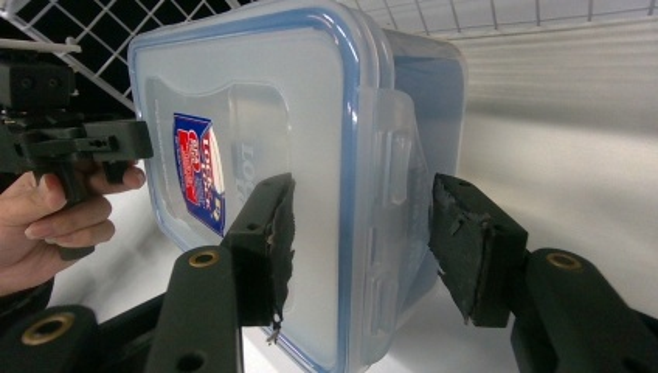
Prompt: How far is pixel <65, 148> from me, looking through this camera in cm?
Response: 21.5

Prompt: What's the depth of pixel <385, 219> in this frame in cm?
Response: 8.5

Prompt: Could you check which is nearer to the camera, pixel <516, 163> or pixel <309, 41>?
Response: pixel <309, 41>

Prompt: I'm checking: pixel <339, 350> further than 4 centimetres from the camera? Write 1 for yes and 0 for no.
Response: 1

Prompt: How far does pixel <609, 61> lie from the point of view of this shot in cm?
Response: 17.2

